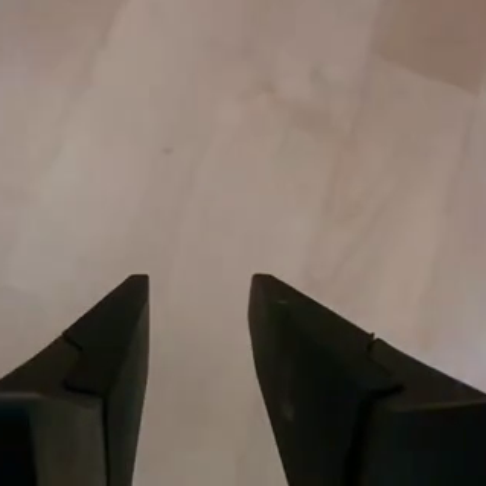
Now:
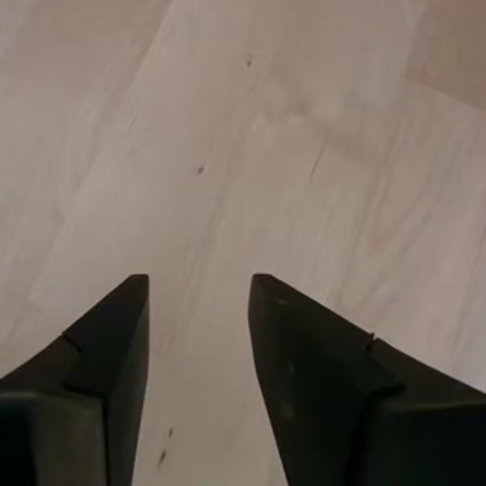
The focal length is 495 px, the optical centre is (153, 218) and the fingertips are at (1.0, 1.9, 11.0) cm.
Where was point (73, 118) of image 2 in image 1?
[39, 102]
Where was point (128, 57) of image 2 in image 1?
[94, 40]
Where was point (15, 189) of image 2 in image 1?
out of view
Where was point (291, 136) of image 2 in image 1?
[258, 115]
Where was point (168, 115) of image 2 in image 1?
[134, 97]
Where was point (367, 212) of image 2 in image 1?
[334, 189]
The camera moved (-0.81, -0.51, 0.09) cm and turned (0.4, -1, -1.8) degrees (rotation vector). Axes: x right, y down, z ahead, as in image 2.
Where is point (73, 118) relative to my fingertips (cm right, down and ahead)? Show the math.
Same point in image 1: (39, 102)
Lens distortion: small
Without the rotation = (39, 102) rotated by (-0.4, 1, 1.8) degrees = (52, 103)
Disparity in x = 52 − 73 = -21 px
Pixels from centre = 52 − 153 = -101 px
Depth = (focal length × move right − pixels from centre × move ahead) ÷ disparity = (495 × (-0.81) − (-101) × 0.09) ÷ (-21) = (-400.95 − (-9.09)) ÷ (-21) = -391.86 ÷ (-21) = 18.7 cm
Right of the camera = (x − centre x) × depth ÷ focal length = (73 − 153) × 18.7 ÷ 495 = -3.0 cm
Down from the camera = (y − centre y) × depth ÷ focal length = (118 − 218) × 18.7 ÷ 495 = -3.8 cm
Offset = (right, down, depth) − fingertips = (-3.0, -3.8, 18.7) − (1.0, 1.9, 11.0) = (-4.0, -5.7, 7.7) cm
Would the fingertips close on that exact spot? no
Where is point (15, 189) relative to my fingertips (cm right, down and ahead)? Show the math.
Same point in image 1: out of view, so can't triangulate
Depth ≈ 17.1 cm
Right of the camera = (x − centre x) × depth ÷ focal length = (15 − 153) × 17.1 ÷ 495 = -4.8 cm
Down from the camera = (y − centre y) × depth ÷ focal length = (189 − 218) × 17.1 ÷ 495 = -1.0 cm
Offset = (right, down, depth) − fingertips = (-4.8, -1.0, 17.1) − (1.0, 1.9, 11.0) = (-5.8, -2.9, 6.1) cm
Would the fingertips close on that exact spot? no
